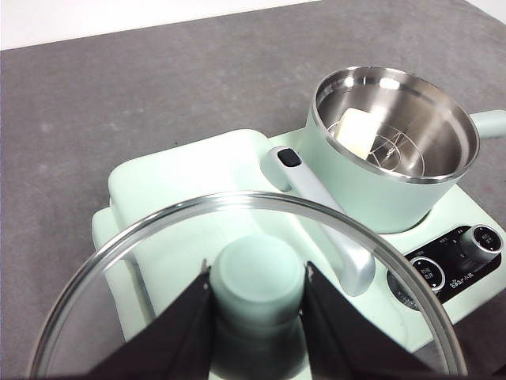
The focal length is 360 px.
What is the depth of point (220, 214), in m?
0.310
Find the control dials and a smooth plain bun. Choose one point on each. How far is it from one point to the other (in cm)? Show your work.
Control dials: at (478, 244), depth ~ 34.3 cm
Smooth plain bun: at (356, 133), depth ~ 35.0 cm
Gap in the image plane ~ 15.6 cm
Depth gap = 35.0 - 34.3 = 0.7 cm
Straight-line distance = sqrt(gap in the image plane**2 + depth gap**2) = sqrt(15.6**2 + 0.7**2) = 15.6 cm
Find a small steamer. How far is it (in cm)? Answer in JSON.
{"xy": [393, 146], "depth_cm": 39.6}
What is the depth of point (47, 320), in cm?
13.5
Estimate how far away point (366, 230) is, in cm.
18.0
